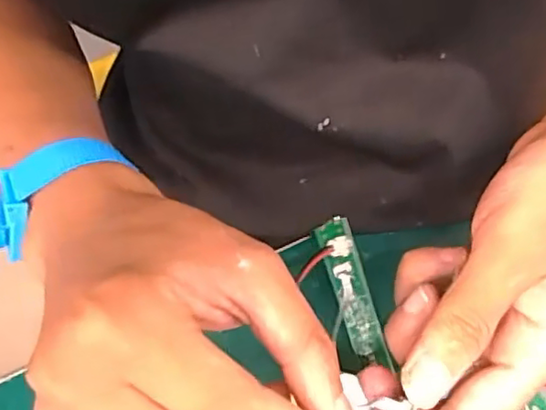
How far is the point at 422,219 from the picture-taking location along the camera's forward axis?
0.32 metres

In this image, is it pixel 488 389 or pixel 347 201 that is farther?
pixel 347 201

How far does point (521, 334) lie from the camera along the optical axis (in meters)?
0.19

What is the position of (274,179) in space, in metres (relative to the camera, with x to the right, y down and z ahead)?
(0.003, -0.014, 0.363)

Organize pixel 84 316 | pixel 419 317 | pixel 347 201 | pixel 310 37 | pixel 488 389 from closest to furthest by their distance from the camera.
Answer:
pixel 84 316 < pixel 488 389 < pixel 419 317 < pixel 310 37 < pixel 347 201

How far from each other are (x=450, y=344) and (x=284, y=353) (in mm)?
53

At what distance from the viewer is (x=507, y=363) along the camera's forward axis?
0.19 metres

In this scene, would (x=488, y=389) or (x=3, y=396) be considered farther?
(x=3, y=396)

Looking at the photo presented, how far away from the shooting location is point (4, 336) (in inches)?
33.84

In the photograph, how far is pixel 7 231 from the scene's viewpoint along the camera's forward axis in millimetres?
263

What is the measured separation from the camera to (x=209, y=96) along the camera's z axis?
37.3cm

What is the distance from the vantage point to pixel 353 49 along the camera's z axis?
289 millimetres

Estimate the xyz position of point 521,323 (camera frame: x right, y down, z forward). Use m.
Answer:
(0.082, 0.039, 0.191)

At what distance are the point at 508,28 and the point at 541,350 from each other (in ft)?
0.53

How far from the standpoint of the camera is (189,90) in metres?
0.37

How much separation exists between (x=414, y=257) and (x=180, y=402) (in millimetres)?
107

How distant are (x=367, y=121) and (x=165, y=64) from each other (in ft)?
0.42

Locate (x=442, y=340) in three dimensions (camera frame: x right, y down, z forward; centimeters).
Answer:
(5.5, 4.4, 19.1)

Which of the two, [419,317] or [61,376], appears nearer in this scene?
[61,376]

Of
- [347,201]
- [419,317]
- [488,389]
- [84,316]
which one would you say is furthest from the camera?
[347,201]

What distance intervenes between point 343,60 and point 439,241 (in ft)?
0.38

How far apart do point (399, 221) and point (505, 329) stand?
135mm

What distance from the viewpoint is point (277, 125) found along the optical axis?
367mm
